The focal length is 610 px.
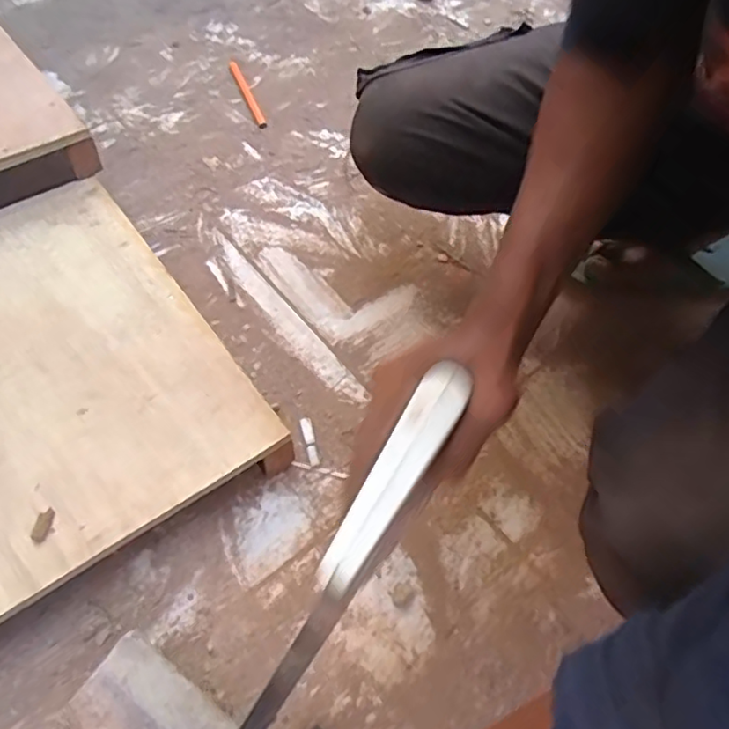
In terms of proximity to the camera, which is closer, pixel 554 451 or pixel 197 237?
pixel 554 451

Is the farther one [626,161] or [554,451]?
[554,451]

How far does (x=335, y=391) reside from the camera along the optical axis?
1.930ft

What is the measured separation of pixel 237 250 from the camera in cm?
67.2

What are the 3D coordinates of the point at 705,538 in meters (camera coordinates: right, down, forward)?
(0.145, 0.074, 0.272)

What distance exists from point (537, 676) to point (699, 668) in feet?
1.01

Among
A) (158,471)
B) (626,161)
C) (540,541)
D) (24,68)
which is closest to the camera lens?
(626,161)

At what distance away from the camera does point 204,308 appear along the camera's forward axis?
621 mm

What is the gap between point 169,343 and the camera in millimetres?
537

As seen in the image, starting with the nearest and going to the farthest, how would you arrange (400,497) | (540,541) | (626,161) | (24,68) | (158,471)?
1. (400,497)
2. (626,161)
3. (158,471)
4. (540,541)
5. (24,68)

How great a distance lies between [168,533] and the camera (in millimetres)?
500

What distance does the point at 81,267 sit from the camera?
1.878 ft

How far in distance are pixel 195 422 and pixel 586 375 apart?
1.268 feet

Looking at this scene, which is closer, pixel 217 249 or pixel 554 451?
pixel 554 451

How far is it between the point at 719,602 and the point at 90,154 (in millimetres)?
647

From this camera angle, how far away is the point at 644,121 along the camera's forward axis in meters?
0.36

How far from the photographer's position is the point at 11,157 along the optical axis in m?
0.57

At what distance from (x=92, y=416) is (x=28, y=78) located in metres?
0.41

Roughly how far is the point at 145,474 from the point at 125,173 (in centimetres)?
43.1

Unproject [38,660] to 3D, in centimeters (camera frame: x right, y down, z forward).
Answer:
(-23.5, 21.2, 44.0)

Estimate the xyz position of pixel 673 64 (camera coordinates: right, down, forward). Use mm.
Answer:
(174, -170, 344)

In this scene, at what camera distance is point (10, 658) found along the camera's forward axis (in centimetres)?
43.8

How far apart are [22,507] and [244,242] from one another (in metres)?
0.36
